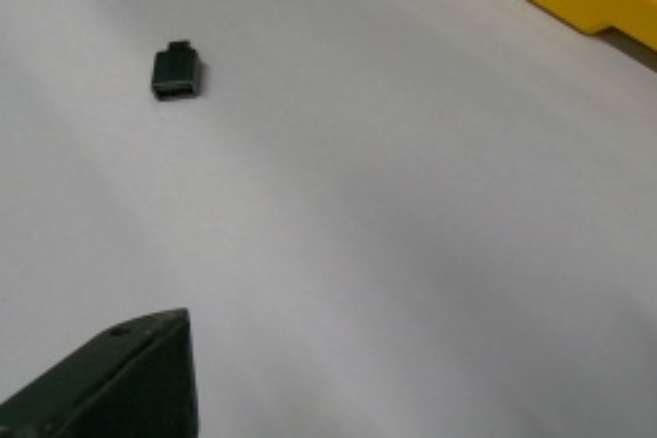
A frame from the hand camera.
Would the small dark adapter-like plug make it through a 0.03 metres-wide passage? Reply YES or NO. YES.
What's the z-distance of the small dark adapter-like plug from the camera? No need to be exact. 0.19 metres.
